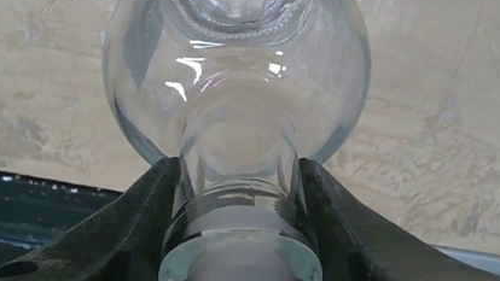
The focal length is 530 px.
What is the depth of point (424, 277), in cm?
8.0
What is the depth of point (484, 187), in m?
0.395
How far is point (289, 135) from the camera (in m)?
0.159
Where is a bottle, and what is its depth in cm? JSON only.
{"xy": [237, 52], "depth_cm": 16.9}
